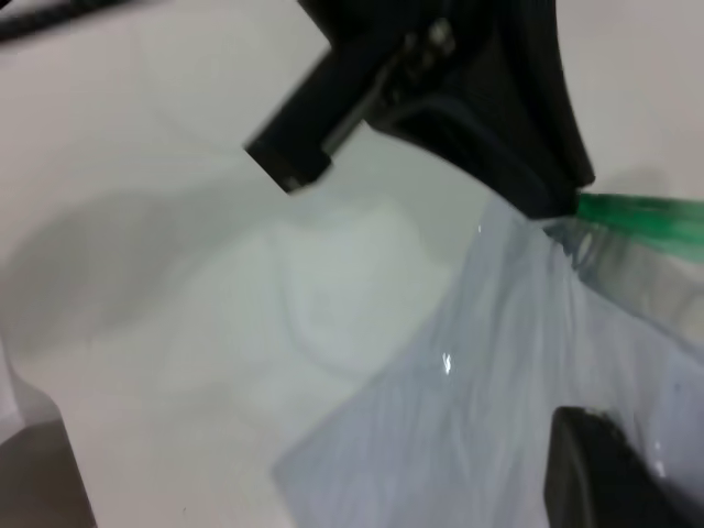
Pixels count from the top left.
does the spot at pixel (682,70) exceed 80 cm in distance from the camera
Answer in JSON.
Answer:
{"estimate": false}
